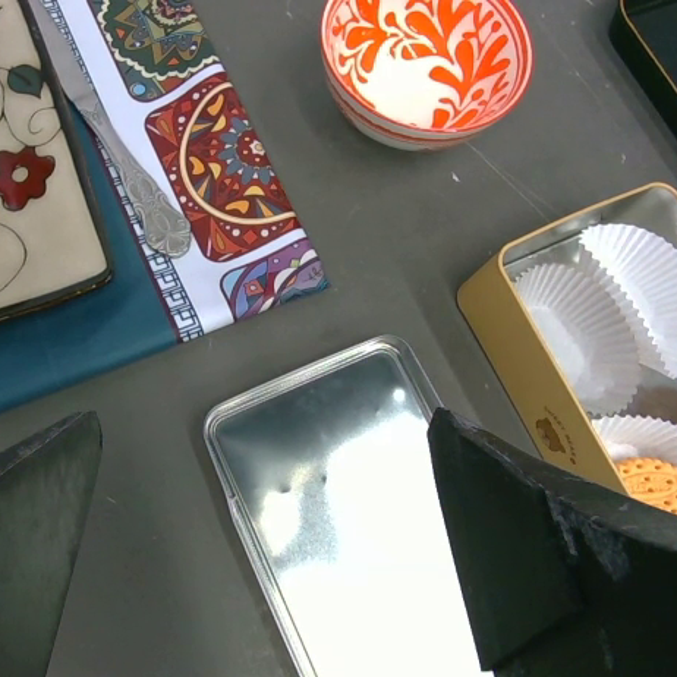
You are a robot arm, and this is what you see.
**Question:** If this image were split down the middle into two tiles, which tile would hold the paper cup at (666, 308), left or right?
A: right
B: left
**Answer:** A

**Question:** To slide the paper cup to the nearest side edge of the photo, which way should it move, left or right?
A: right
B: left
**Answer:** A

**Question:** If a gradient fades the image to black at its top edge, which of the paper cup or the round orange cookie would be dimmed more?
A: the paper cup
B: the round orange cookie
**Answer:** A

